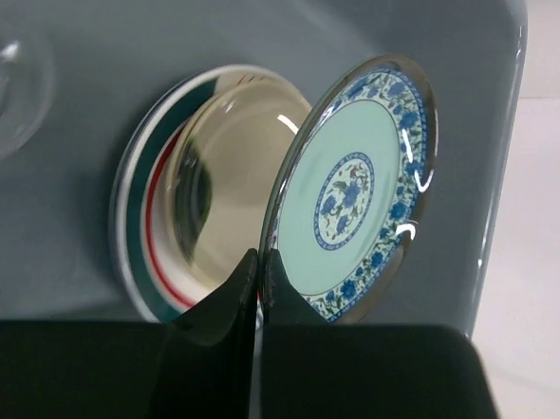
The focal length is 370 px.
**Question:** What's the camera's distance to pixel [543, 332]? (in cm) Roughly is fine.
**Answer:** about 63 cm

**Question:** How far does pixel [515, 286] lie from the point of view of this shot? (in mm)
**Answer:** about 654 mm

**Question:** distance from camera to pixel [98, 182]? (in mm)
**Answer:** about 212 mm

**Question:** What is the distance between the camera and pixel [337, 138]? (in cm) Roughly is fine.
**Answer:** about 17 cm

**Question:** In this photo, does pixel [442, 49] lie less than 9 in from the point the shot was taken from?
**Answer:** nope

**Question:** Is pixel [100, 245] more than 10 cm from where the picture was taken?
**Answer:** yep

